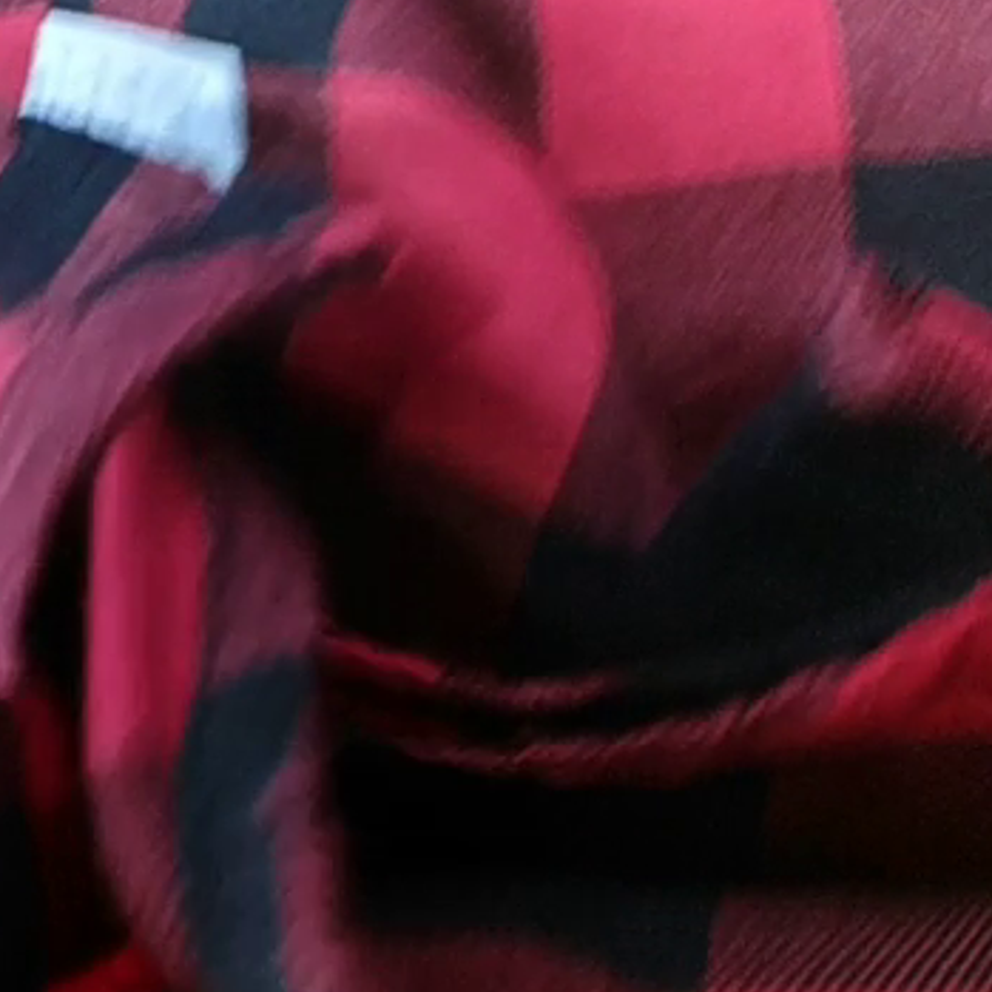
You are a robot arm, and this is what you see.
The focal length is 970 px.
Give the lateral move that would center the gripper on the white printed label at (163, 98). A rough figure will do. Left by 29 millimetres.
Still short of the white printed label at (163, 98) after the jaws advance 100 millimetres straight ahead? Answer yes or no. No.
Camera distance of the plaid at (575, 589)? A rough figure will do. 86 millimetres.
What planar move lines the claw up with the plaid at (575, 589), no forward motion? A rough figure will do. Right by 18 millimetres / up by 38 millimetres.
How much should the hand move up or down, in its own frame, to line up with the white printed label at (163, 98)? A rough figure will do. Up by 77 millimetres.
